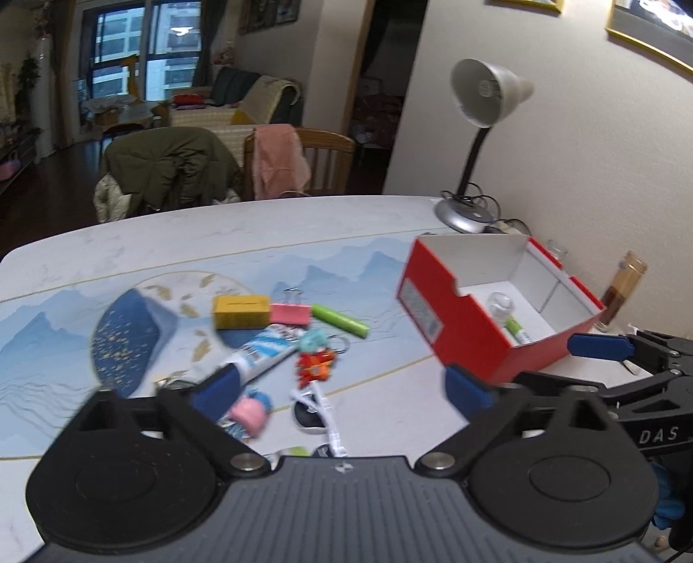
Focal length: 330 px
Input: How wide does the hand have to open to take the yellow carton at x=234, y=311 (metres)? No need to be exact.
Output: It's about 0.04 metres across.
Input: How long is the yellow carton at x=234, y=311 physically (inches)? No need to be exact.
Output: Estimated 3 inches.
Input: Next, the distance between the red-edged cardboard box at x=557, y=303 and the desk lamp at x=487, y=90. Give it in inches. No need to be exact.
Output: About 17 inches.
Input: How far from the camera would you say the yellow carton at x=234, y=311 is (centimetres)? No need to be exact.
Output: The camera is 39 centimetres from the yellow carton at x=234, y=311.
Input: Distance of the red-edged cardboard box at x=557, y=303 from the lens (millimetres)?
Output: It's about 503 millimetres away.
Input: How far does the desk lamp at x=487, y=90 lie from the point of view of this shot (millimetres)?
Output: Approximately 505 millimetres.
